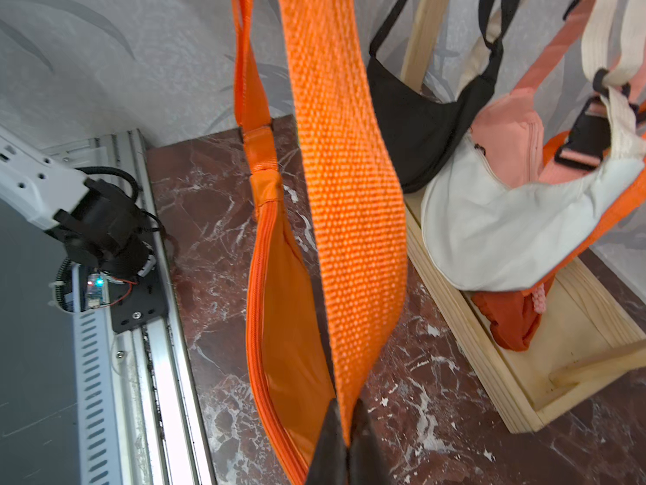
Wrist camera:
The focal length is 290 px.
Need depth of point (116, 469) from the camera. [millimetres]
About 358 millimetres.
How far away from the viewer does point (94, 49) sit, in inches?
About 20.9 inches.
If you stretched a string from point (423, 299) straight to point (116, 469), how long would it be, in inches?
About 17.7 inches.
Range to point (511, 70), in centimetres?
About 59.9 centimetres.
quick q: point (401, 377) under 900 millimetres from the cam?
Yep.
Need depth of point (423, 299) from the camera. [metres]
About 0.468 metres.
